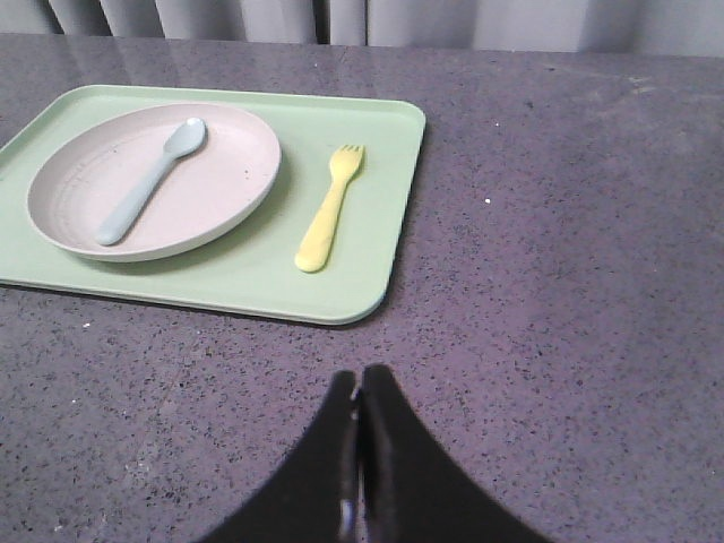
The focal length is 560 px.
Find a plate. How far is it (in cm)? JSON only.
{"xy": [212, 189], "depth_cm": 46.2}
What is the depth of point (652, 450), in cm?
29.2
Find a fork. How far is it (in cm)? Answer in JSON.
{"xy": [312, 253], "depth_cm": 39.8}
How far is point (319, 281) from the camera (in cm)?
38.6
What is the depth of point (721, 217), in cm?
40.9
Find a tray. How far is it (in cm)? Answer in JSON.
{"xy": [242, 272], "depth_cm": 39.7}
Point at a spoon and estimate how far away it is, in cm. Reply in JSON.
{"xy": [189, 135], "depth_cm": 50.3}
